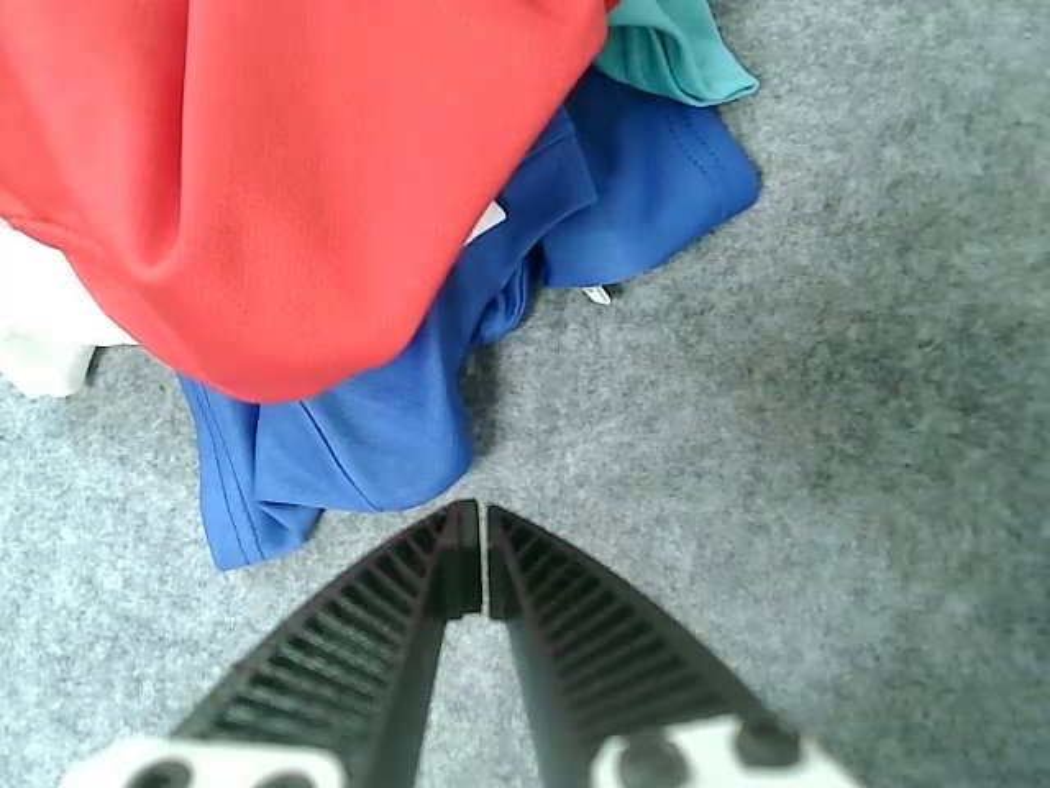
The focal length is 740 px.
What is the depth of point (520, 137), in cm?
13.8
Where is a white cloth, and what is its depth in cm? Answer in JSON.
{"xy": [41, 337], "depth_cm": 26.2}
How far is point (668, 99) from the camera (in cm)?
23.2
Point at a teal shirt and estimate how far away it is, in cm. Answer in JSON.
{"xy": [673, 50], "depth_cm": 21.1}
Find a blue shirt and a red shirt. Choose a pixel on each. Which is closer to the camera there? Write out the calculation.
Blue shirt: at (396, 396), depth ≈ 22.6 cm
Red shirt: at (281, 164), depth ≈ 13.0 cm
Compare the depths: 13.0 < 22.6
Closer to the camera: red shirt
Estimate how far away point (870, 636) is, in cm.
22.4
